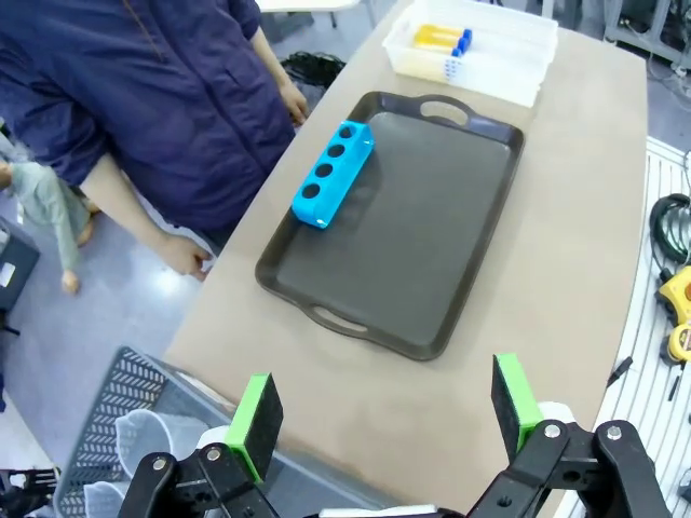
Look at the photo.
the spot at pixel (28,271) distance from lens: 204.4 cm
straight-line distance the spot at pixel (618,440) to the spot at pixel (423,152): 57.3 cm
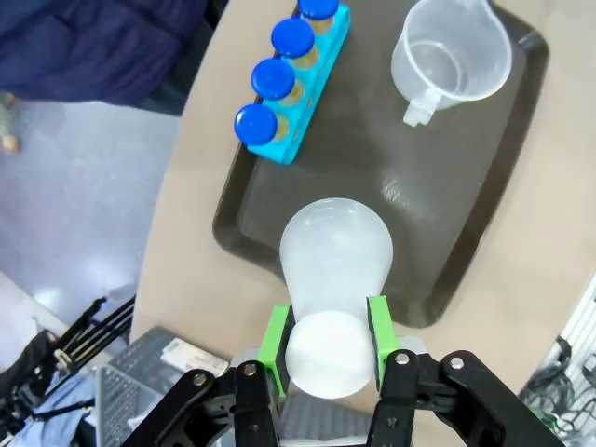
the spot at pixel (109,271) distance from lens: 151.2 cm
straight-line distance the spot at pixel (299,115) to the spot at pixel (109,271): 157.6 cm
